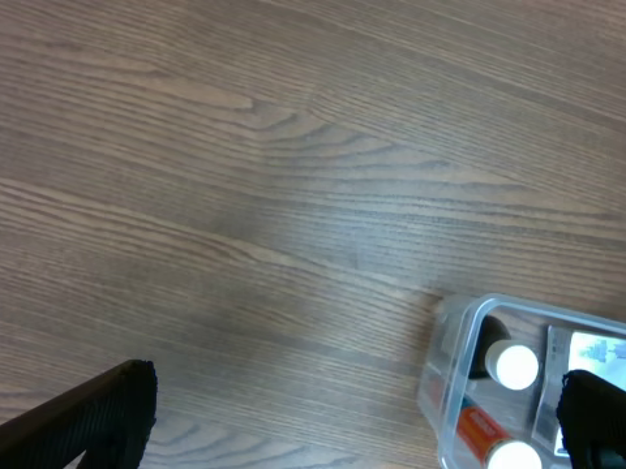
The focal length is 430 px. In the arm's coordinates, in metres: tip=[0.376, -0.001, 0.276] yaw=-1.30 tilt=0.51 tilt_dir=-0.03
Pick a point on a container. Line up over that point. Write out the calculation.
Container: pixel (518, 409)
Where the gripper would land: (302, 284)
Gap right in the image ≈ 0.207 m
Gap up in the image ≈ -0.121 m
Image right, in the arm's axes = (cos(yaw), sin(yaw)) = (cos(-1.30), sin(-1.30)) = (0.267, -0.964)
Image up, in the arm's axes = (-sin(yaw), cos(yaw)) = (0.964, 0.267)
Move = gap right · image right + gap up · image up = 0.207 · (0.267, -0.964) + (-0.121) · (0.964, 0.267) = (-0.061, -0.232) m
Target = tip + move = (0.376, -0.001) + (-0.061, -0.232) = (0.315, -0.233) m
Distance to move = √((-0.061)² + (-0.232)²) = 0.240 m
Lined up to begin with (within 0.02 m)? 0.240 ≥ 0.02, so no
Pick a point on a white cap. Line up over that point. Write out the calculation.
White cap: pixel (513, 365)
Where the gripper would land: (302, 284)
Gap right in the image ≈ 0.135 m
Gap up in the image ≈ -0.045 m
Image right, in the arm's axes = (cos(yaw), sin(yaw)) = (cos(-1.30), sin(-1.30)) = (0.267, -0.964)
Image up, in the arm's axes = (-sin(yaw), cos(yaw)) = (0.964, 0.267)
Move = gap right · image right + gap up · image up = 0.135 · (0.267, -0.964) + (-0.045) · (0.964, 0.267) = (-0.007, -0.142) m
Target = tip + move = (0.376, -0.001) + (-0.007, -0.142) = (0.369, -0.143) m
Distance to move = √((-0.007)² + (-0.142)²) = 0.142 m
Lined up to begin with (within 0.02 m)? 0.142 ≥ 0.02, so no
